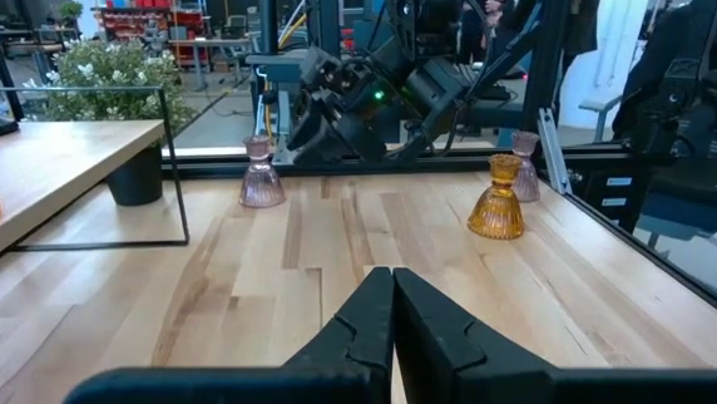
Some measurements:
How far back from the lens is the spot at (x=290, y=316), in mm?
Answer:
363 millimeters.
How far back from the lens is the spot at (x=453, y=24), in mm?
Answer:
477 millimeters.
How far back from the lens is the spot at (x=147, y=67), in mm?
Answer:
513 millimeters.
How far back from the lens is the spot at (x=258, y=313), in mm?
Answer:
367 millimeters.
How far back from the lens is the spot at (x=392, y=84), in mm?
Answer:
499 millimeters.
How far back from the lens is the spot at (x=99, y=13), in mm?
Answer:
3531 millimeters.
